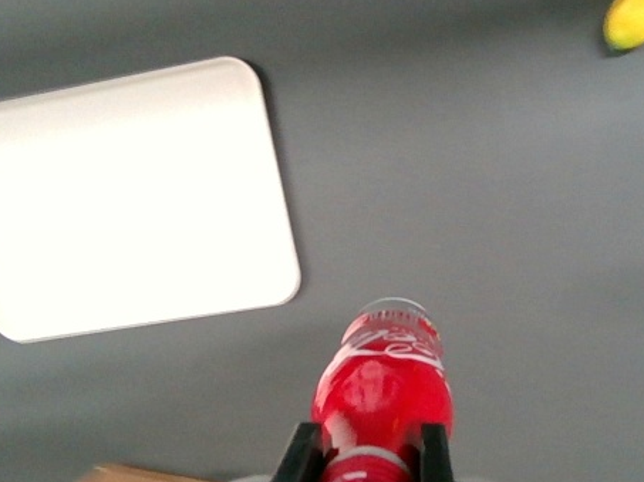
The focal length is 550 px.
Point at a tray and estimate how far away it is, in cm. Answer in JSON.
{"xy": [121, 199], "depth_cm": 59.0}
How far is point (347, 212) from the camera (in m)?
0.576
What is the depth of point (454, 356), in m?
0.598
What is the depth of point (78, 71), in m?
0.568
